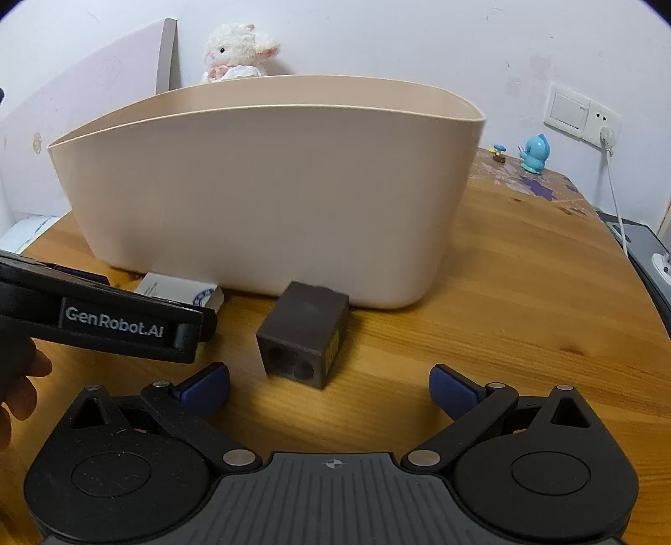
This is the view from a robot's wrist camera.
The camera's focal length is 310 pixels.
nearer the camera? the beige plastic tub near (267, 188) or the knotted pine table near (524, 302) beige plastic tub
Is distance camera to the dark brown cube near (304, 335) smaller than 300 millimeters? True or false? True
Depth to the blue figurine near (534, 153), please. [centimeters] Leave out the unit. 40.5
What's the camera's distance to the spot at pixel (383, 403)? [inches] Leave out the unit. 5.7
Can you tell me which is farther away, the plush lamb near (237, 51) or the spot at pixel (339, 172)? plush lamb near (237, 51)
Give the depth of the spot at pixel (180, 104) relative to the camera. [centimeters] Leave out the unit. 27.2
